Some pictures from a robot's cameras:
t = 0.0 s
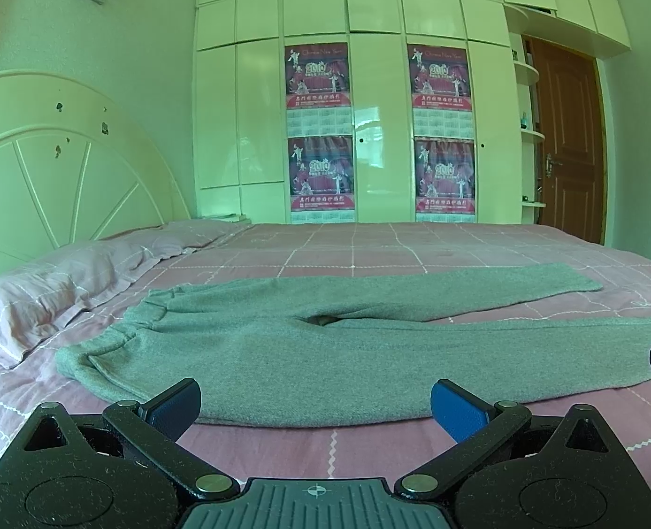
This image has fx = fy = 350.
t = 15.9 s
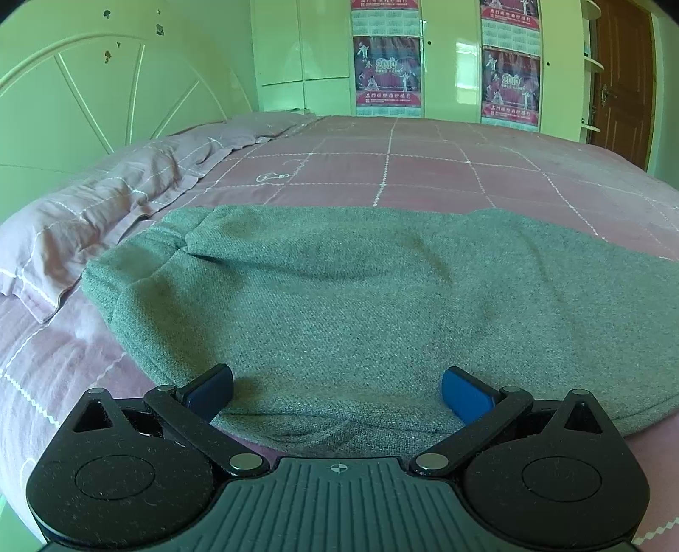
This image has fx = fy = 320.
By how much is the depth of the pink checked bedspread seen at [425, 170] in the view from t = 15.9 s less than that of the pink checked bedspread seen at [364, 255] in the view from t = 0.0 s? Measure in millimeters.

355

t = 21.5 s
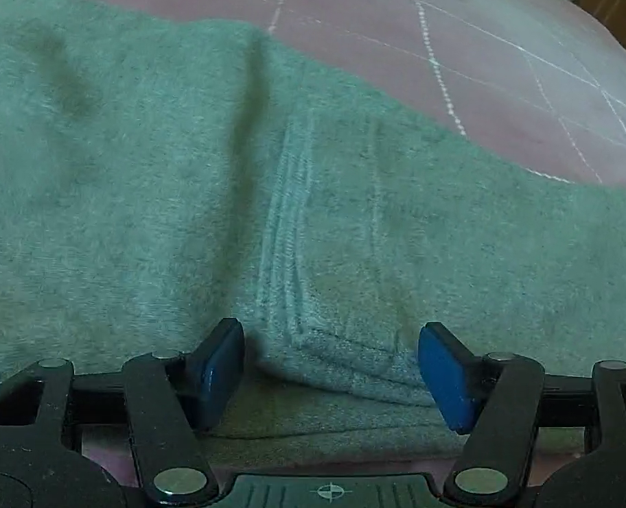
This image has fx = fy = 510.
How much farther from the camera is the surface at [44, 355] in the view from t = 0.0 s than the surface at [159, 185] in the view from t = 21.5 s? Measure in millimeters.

169

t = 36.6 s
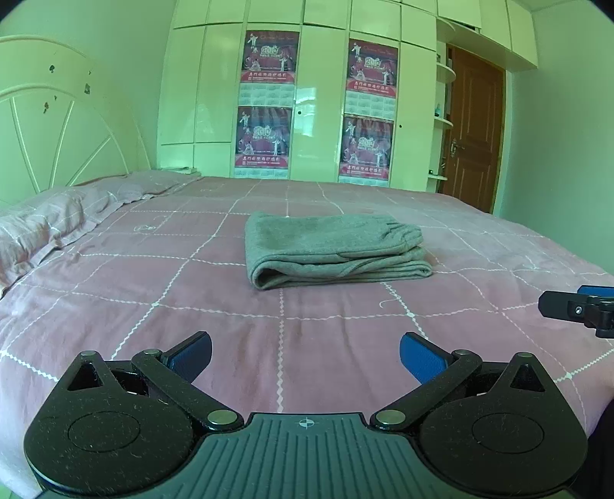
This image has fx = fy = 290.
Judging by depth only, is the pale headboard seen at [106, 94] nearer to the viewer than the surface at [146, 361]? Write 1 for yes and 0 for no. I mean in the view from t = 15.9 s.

0

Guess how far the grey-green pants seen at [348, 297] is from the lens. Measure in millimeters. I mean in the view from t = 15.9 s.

200

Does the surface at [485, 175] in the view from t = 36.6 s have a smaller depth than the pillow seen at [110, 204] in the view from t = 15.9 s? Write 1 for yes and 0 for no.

0

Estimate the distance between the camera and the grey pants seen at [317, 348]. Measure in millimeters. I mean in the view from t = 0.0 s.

375

